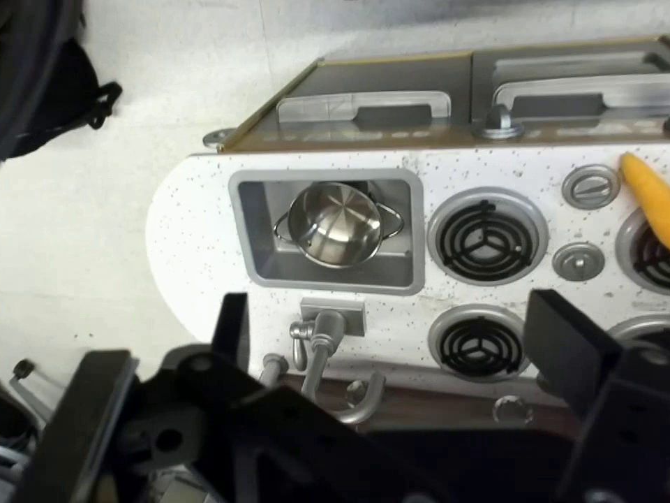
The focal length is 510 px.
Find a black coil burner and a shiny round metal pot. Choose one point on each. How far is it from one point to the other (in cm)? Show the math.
Black coil burner: at (484, 239), depth ~ 61.1 cm
Shiny round metal pot: at (335, 222), depth ~ 71.1 cm
Gap across the image ~ 17.4 cm
Depth gap = 71.1 - 61.1 = 10.0 cm
Total distance = sqrt(gap across the image**2 + depth gap**2) = sqrt(17.4**2 + 10.0**2) = 20.1 cm
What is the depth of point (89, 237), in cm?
168.4
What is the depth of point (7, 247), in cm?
183.1
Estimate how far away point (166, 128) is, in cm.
138.7
